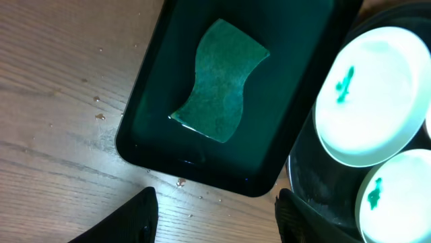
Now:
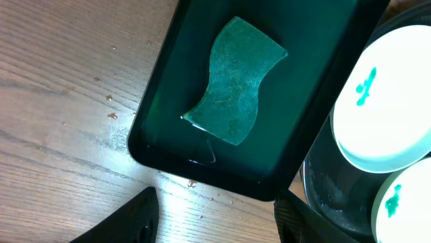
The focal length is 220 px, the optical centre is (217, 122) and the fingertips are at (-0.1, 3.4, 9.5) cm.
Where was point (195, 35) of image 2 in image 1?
[181, 37]
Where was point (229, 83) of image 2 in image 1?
[215, 82]
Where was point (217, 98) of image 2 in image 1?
[203, 97]
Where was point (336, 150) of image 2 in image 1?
[319, 146]
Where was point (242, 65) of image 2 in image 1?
[227, 65]
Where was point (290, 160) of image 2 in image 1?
[275, 156]
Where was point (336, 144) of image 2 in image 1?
[319, 139]
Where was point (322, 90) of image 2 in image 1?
[304, 88]
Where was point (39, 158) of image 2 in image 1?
[25, 161]
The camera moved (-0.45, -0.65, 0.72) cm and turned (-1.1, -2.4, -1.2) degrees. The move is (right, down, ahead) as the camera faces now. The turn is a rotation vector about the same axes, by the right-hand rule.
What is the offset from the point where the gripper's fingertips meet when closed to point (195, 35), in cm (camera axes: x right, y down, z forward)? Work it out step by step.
Same point in image 1: (181, 37)
Lens distortion: small
Without the rotation = (181, 37) rotated by (1.1, 2.4, 1.2) degrees = (192, 32)
Disparity in x = 192 - 195 = -3 px, too small to triangulate
Depth by eye ≈ 23.1 cm
Right of the camera = (x - centre x) * depth / focal length = (195 - 217) * 23.1 / 220 = -2.3 cm
Down from the camera = (y - centre y) * depth / focal length = (35 - 122) * 23.1 / 220 = -9.1 cm
From the fingertips = (right, down, depth) - fingertips = (-2.3, -9.1, 23.1) - (-0.1, 3.4, 9.5) = (-2.2, -12.5, 13.6) cm
Between the fingers? no
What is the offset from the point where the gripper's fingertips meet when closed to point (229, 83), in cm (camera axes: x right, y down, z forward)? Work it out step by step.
Same point in image 1: (215, 82)
Lens distortion: small
Without the rotation = (215, 82) rotated by (1.1, 2.4, 1.2) degrees = (225, 78)
Disparity in y = 78 - 83 = -5 px, too small to triangulate
Depth by eye ≈ 22.5 cm
Right of the camera = (x - centre x) * depth / focal length = (229 - 217) * 22.5 / 220 = 1.2 cm
Down from the camera = (y - centre y) * depth / focal length = (83 - 122) * 22.5 / 220 = -4.0 cm
From the fingertips = (right, down, depth) - fingertips = (1.2, -4.0, 22.5) - (-0.1, 3.4, 9.5) = (1.3, -7.4, 13.0) cm
Between the fingers? no
